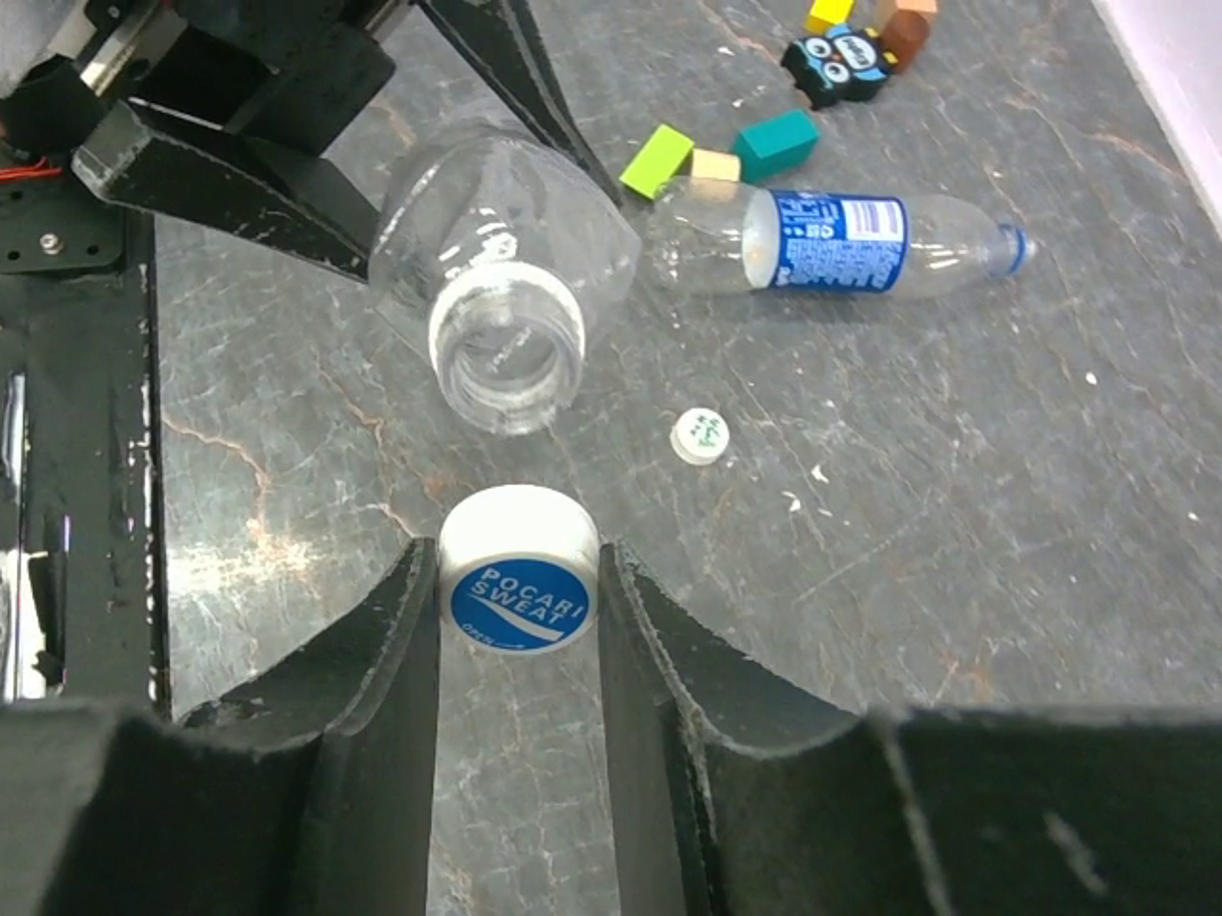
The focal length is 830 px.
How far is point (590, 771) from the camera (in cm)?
39.3
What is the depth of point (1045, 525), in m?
0.470
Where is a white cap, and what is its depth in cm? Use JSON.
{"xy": [516, 533], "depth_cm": 13.8}
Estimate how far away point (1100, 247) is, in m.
0.552
